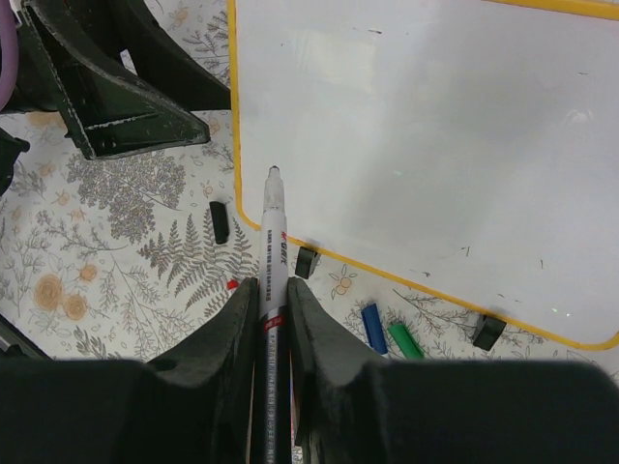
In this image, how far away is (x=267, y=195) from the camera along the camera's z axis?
16.8cm

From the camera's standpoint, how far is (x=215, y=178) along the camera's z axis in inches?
16.33

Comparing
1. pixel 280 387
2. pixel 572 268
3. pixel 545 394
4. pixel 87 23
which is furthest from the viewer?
pixel 572 268

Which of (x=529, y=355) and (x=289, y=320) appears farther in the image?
(x=529, y=355)

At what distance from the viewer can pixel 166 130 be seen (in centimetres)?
27.4

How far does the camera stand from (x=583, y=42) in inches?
7.93

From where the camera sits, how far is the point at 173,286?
40.6 centimetres

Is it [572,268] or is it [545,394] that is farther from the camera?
[572,268]

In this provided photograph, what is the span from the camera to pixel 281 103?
287mm

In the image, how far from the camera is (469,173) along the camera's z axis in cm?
26.4

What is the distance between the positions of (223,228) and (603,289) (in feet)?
0.97

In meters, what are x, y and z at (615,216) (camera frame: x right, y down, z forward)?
(0.169, -0.009, 0.244)

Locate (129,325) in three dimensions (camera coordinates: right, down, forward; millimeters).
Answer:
(-184, 95, 410)

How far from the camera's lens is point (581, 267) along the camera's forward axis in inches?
10.71

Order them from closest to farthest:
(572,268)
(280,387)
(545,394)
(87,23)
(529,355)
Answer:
(545,394) → (280,387) → (87,23) → (572,268) → (529,355)

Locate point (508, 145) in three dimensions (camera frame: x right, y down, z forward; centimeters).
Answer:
(11.1, -4.9, 24.4)

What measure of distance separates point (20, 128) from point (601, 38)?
0.56 metres

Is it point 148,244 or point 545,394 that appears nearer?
point 545,394

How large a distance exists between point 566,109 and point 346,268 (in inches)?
8.12

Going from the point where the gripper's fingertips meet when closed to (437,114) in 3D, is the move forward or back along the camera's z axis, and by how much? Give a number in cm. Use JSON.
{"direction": "forward", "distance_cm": 10.1}

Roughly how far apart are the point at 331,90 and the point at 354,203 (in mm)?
86

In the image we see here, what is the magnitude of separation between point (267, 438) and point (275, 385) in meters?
0.01

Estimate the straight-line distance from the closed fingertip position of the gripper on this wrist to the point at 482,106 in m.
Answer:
0.17

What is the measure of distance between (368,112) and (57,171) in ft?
1.24

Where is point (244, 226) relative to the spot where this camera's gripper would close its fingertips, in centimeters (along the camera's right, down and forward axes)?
(-5.1, -2.5, 25.2)

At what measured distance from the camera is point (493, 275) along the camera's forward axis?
0.993ft

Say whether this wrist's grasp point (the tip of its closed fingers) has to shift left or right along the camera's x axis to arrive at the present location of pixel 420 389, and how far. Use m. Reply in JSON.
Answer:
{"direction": "right", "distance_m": 0.022}
